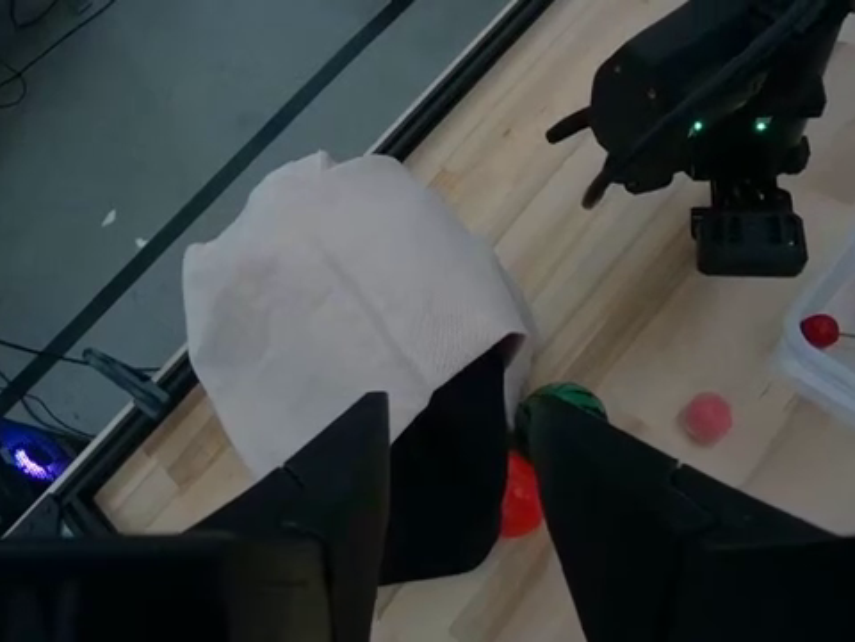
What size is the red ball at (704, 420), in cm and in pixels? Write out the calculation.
True span ≈ 3.1 cm
Edges: (691, 434), (724, 401)
Span in the image = sqrt((724 - 691)^2 + (434 - 401)^2) = 47 px
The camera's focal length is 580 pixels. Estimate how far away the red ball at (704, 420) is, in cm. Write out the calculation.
Distance from the camera = focal length * true span / span in the image = 580 * 3.1 / 47 = 38.3 cm
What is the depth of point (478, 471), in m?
0.298
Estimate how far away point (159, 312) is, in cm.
154.6
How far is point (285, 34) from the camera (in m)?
1.889
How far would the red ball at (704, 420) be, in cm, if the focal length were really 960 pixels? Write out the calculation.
Distance from the camera = focal length * true span / span in the image = 960 * 3.1 / 47 = 63.3 cm
